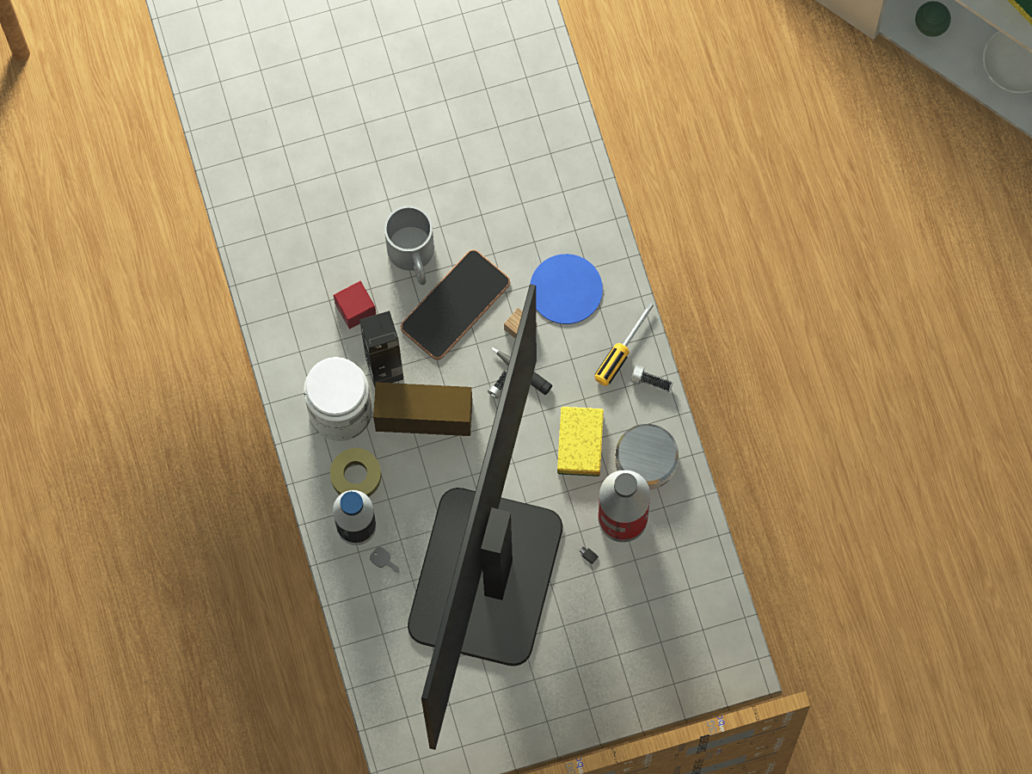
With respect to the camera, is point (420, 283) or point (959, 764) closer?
point (420, 283)

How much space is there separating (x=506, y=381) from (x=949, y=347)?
4.616 ft

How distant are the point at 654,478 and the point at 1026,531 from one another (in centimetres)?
94.6

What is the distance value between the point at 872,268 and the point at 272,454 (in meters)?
0.99

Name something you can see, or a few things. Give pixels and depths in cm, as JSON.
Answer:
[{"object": "jar", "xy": [338, 399], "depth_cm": 475.6}, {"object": "mug", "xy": [409, 240], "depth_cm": 494.6}]

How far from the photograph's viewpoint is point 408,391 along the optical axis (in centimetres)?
481.5

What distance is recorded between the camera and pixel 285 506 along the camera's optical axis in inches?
218.94

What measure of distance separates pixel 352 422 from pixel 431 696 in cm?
57.8

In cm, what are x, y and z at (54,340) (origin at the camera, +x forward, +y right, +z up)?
(563.8, -72.3, 7.2)

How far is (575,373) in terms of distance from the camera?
489.6 centimetres

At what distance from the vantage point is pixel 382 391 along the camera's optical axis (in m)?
4.82

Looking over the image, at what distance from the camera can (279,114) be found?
5003 millimetres

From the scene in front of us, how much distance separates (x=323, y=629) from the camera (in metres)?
5.51

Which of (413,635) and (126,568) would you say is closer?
(413,635)

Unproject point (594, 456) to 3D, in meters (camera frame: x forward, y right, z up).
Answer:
(4.837, 0.106, -0.093)

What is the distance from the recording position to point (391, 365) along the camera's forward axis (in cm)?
481.3

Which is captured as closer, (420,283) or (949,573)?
(420,283)

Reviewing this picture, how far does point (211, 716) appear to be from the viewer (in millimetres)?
5470
